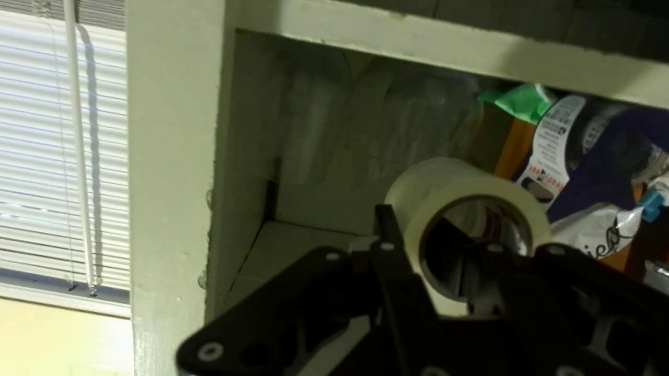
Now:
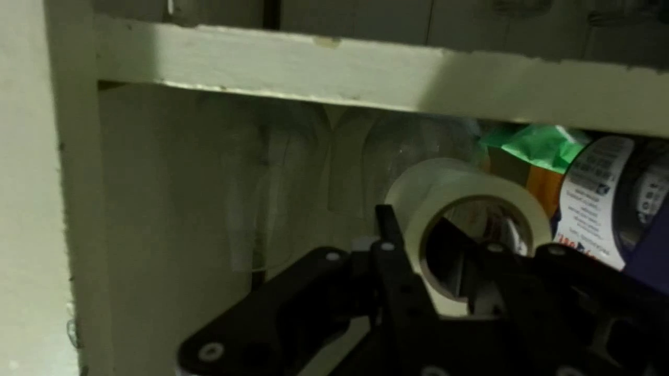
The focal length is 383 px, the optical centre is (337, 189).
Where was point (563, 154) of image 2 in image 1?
[539, 110]
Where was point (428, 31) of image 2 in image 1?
[438, 2]
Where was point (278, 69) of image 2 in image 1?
[362, 31]
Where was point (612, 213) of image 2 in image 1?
[565, 148]
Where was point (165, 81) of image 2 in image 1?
[283, 33]
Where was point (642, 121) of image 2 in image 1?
[589, 84]
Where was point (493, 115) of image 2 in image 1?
[498, 73]
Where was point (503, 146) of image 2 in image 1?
[495, 101]
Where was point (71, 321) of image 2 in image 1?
[209, 191]
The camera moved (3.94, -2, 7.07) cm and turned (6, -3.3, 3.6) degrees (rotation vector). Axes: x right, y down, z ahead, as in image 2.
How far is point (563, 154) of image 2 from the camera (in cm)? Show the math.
In image 1: (539, 110)
Lens distortion: small
With the camera's turn undone = (539, 110) rotated by (-6, 3.3, -3.6) degrees = (560, 136)
Parallax in y = 136 - 154 = -18 px
Pixels from centre = 136 - 189 = -53 px
Depth = (focal length · move down - pixels from centre · move ahead) / parallax = (383 · (-2) - (-53) · 7.07) / (-18) = (-766 - (-374.71)) / (-18) = -391.29 / (-18) = 21.7 cm
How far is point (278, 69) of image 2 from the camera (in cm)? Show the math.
In image 1: (362, 31)
Lens distortion: small
With the camera's turn undone = (362, 31) rotated by (-6, 3.3, -3.6) degrees = (374, 74)
Parallax in x = 374 - 278 = 96 px
Pixels from centre = 374 - 337 = 37 px
Depth = (focal length · move right - pixels from centre · move ahead) / parallax = (383 · 3.94 - 37 · 7.07) / 96 = (1509.02 - 261.59) / 96 = 1247.43 / 96 = 13.0 cm
